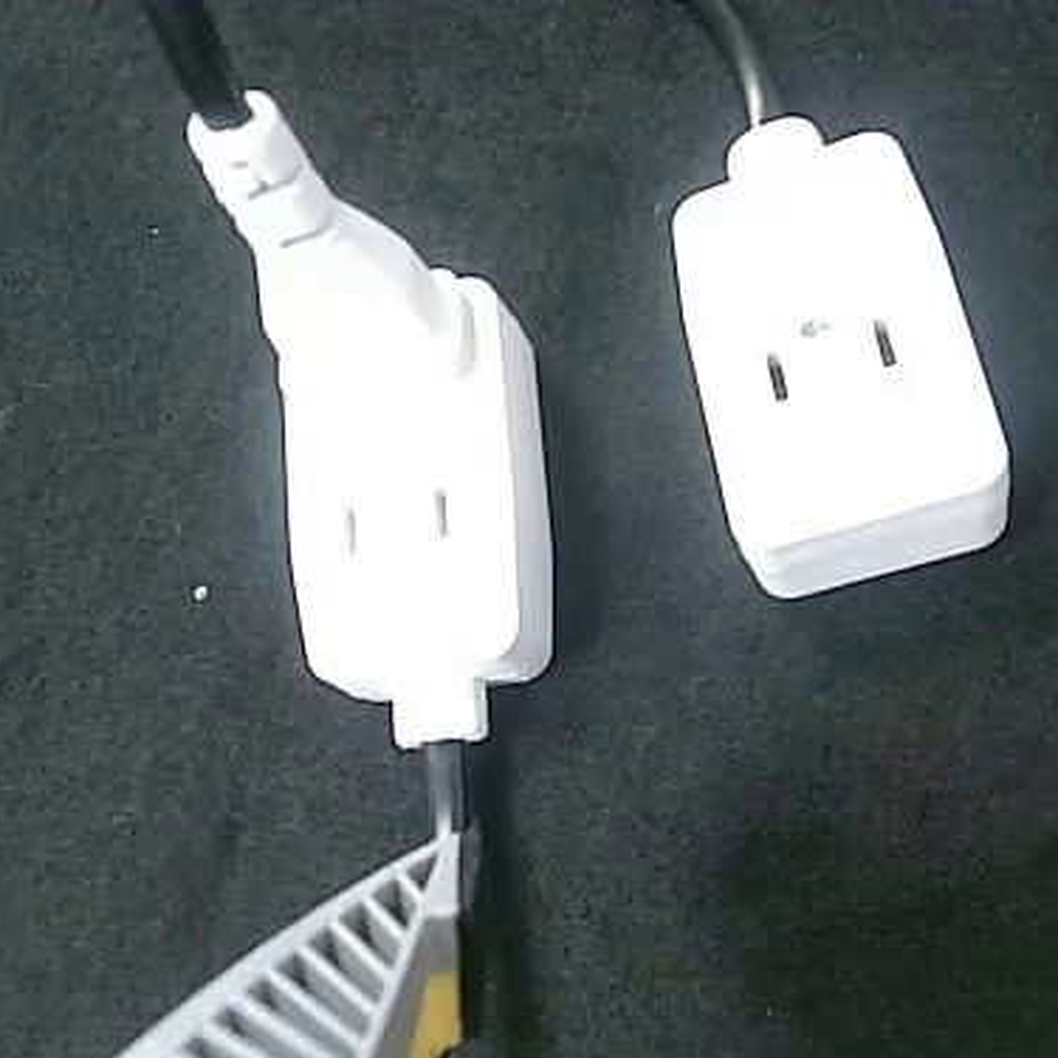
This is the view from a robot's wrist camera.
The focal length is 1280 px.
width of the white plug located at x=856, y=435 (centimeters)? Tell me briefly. The white plug located at x=856, y=435 is approximately 2.9 centimeters in width.
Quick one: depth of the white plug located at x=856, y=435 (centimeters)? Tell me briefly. The camera sees the white plug located at x=856, y=435 at a depth of 14.0 centimeters.
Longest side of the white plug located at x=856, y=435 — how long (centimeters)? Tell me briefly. The maximum extent of the white plug located at x=856, y=435 is roughly 5.6 centimeters.
